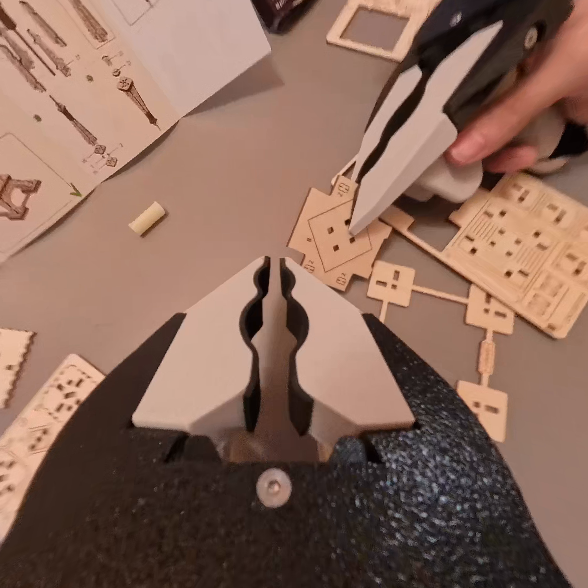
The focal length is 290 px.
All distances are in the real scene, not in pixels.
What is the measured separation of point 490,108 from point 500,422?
0.524 ft

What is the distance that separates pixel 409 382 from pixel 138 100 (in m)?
0.25

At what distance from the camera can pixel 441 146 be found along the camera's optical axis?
0.14 metres

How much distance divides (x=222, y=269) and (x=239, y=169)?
0.267ft

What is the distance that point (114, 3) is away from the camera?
0.586 feet

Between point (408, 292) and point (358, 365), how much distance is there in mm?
119

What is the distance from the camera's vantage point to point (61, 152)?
18.8 cm

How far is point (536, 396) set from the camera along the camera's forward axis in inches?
6.64

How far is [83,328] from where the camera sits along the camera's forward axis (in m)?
0.18

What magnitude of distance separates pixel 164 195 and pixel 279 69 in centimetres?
14.8

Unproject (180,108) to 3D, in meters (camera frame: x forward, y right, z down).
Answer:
(0.223, -0.092, -0.149)

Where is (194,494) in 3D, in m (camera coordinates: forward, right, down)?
(0.049, -0.017, 0.034)

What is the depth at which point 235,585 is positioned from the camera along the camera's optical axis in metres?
0.04

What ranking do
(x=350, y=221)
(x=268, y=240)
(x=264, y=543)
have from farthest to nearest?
(x=268, y=240) → (x=350, y=221) → (x=264, y=543)

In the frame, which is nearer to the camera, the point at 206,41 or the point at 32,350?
the point at 32,350

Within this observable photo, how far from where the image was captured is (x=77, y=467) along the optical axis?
5.4 cm

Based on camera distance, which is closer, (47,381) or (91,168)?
(47,381)

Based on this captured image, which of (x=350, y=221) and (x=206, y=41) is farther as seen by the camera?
(x=206, y=41)

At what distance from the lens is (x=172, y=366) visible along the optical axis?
7.6 centimetres

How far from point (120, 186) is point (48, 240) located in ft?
0.21

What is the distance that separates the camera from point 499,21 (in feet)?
0.42

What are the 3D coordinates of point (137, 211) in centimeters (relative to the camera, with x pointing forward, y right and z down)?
(20.3, -11.6, -6.1)

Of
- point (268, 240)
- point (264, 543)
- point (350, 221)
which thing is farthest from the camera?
point (268, 240)
